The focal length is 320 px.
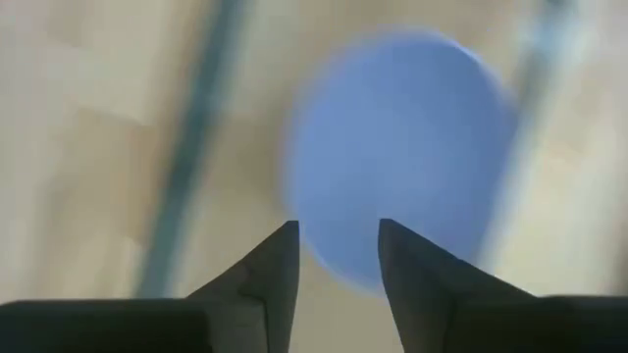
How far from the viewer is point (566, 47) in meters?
0.31

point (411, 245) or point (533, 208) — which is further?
point (533, 208)

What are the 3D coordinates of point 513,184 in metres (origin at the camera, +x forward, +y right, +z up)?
(0.316, 0.202, -0.006)

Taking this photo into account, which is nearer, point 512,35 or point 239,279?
point 239,279

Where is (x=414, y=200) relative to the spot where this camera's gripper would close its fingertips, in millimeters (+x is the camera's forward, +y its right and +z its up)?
(118, 63, 3)

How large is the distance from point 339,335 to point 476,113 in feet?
0.70

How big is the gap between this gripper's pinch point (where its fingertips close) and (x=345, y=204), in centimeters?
10.9

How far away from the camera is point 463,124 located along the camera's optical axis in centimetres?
21.4

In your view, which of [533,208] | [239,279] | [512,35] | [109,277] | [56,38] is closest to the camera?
[239,279]

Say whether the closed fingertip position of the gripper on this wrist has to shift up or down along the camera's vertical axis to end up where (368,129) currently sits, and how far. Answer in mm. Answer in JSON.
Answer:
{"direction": "up", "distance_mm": 54}

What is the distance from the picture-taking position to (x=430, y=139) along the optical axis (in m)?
0.23

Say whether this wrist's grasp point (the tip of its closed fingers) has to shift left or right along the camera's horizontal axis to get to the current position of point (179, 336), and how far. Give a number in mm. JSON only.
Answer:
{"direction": "left", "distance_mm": 26}

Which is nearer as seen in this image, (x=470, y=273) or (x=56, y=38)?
(x=470, y=273)

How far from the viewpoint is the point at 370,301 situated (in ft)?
0.93

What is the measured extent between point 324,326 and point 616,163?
0.38m

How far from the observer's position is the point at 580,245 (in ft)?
1.19

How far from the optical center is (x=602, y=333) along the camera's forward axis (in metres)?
0.04

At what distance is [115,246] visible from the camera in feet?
0.70

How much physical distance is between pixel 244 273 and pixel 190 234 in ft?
0.57

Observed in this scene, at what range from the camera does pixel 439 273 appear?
0.07 meters

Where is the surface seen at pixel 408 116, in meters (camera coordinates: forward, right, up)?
(0.235, 0.072, 0.047)

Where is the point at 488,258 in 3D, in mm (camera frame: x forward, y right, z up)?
(321, 179, -80)

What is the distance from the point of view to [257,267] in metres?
0.07

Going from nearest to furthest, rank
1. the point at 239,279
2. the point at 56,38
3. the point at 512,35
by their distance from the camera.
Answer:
the point at 239,279 → the point at 56,38 → the point at 512,35

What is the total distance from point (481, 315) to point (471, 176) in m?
0.18

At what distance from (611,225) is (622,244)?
0.03 meters

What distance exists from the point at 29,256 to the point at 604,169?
535 millimetres
